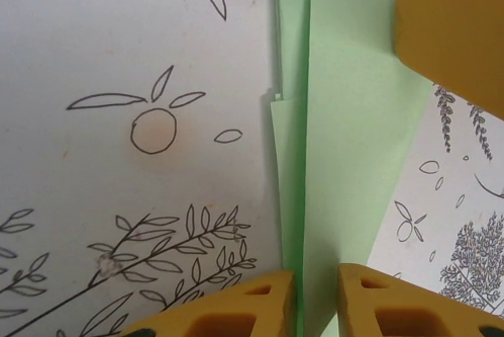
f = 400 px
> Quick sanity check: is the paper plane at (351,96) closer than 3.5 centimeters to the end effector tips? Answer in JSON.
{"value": false}
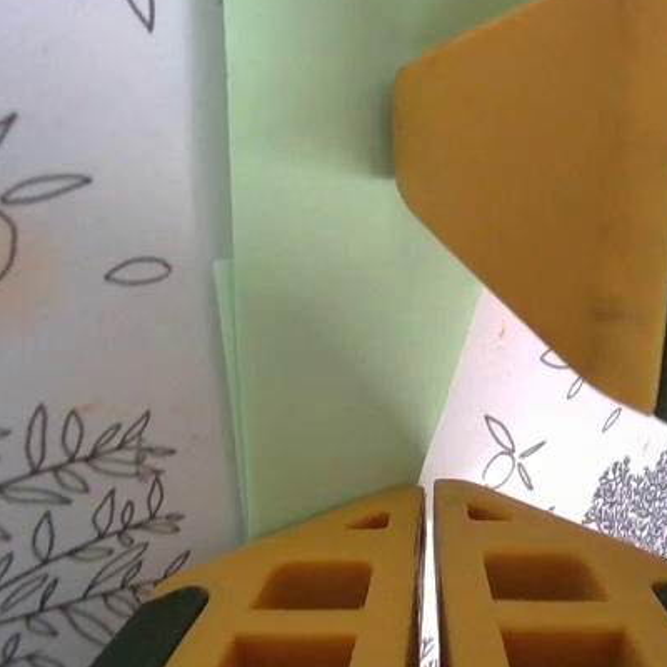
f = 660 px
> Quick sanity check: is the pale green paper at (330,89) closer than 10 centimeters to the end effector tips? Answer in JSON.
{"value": true}
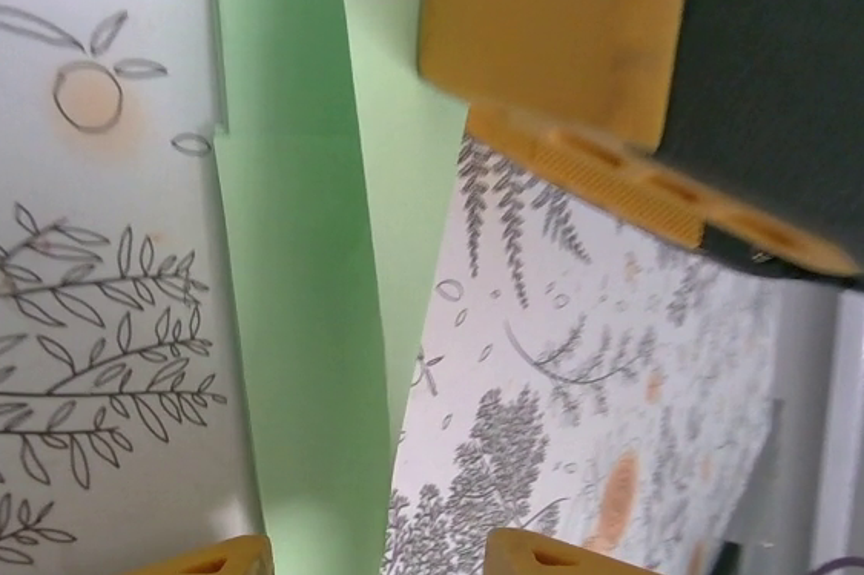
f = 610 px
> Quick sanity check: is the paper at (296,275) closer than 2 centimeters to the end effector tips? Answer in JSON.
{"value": false}
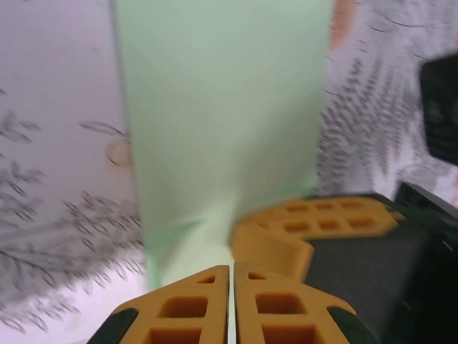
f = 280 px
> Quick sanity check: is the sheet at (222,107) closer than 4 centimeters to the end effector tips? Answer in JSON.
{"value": false}
